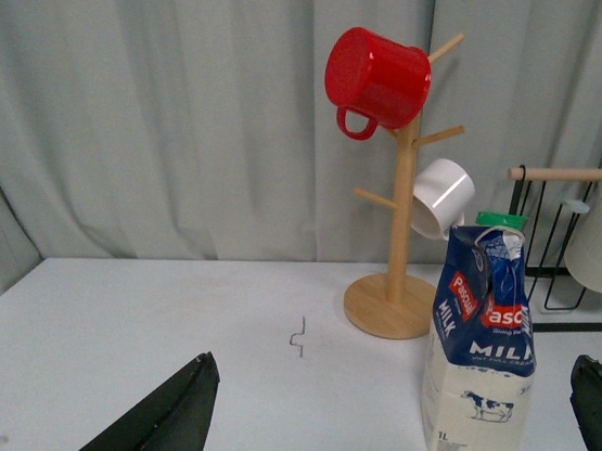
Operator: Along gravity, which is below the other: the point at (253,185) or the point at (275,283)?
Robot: the point at (275,283)
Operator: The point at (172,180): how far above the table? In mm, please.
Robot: 132 mm
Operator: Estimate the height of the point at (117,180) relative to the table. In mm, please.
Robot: 135 mm
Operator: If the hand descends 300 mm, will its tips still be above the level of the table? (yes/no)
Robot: no
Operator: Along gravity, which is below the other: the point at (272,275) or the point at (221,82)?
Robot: the point at (272,275)
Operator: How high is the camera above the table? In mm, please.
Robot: 320 mm
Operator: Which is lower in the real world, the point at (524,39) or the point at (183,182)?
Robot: the point at (183,182)
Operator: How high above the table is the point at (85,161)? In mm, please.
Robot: 158 mm
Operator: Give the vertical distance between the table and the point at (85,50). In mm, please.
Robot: 283 mm
